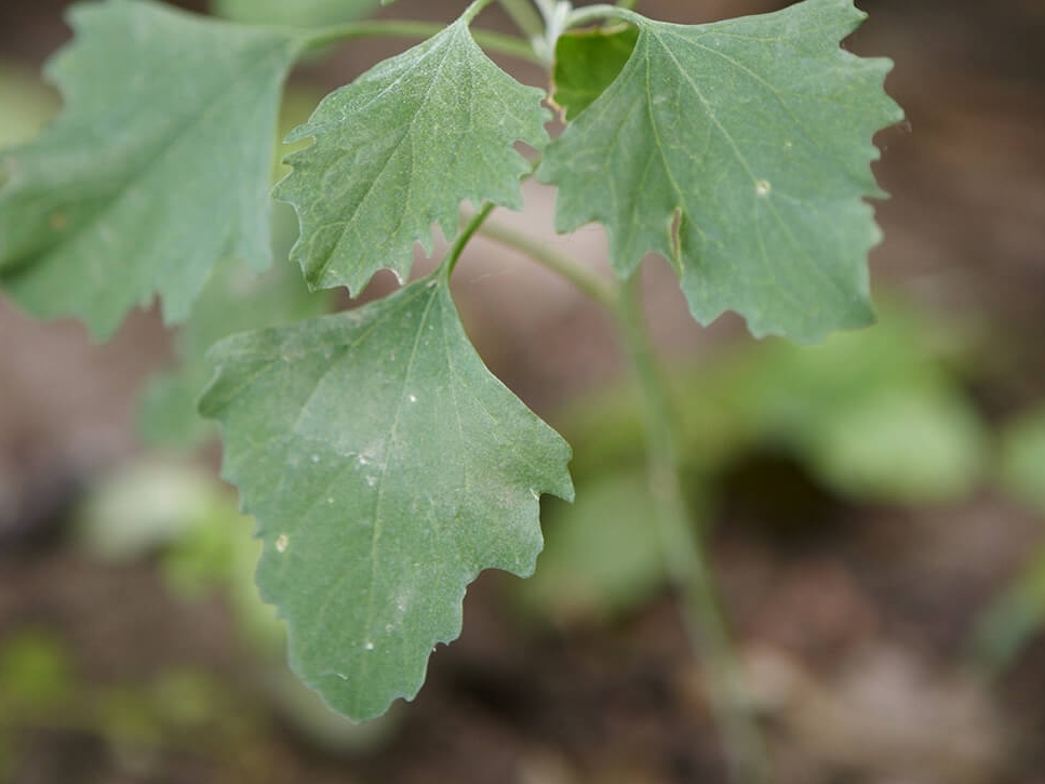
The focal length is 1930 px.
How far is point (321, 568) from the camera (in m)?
0.21
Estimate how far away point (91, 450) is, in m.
0.36
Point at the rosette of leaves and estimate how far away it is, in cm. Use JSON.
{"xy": [456, 118], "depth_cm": 20.9}
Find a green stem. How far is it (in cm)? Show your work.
Location: (691, 552)
Opposite edges: (623, 283), (749, 781)
Apparent size = sqrt((749 - 623)**2 + (781 - 283)**2) = 514 px
Real size ~ 7.4 cm
Distance = focal length * real size / apparent size = 1930 * 7.4 / 514 = 27.8 cm
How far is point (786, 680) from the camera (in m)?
0.32
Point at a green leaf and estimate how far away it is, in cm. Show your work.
Location: (380, 483)
Opposite edges: (371, 304), (387, 704)
Apparent size = sqrt((387 - 371)**2 + (704 - 304)**2) = 400 px
Real size ~ 4.4 cm
Distance = focal length * real size / apparent size = 1930 * 4.4 / 400 = 21.2 cm
